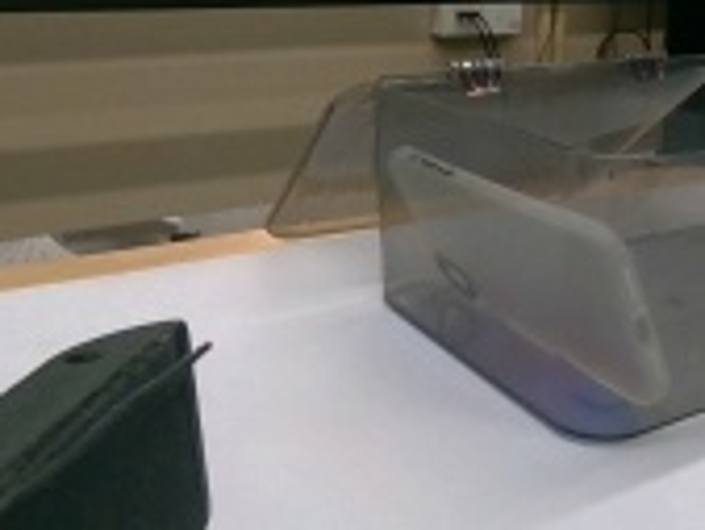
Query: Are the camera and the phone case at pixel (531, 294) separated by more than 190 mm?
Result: yes
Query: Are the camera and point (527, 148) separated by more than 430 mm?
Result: no
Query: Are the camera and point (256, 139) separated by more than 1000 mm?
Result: yes
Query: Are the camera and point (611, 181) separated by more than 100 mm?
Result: yes
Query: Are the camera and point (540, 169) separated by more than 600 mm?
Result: no
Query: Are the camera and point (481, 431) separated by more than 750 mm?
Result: no
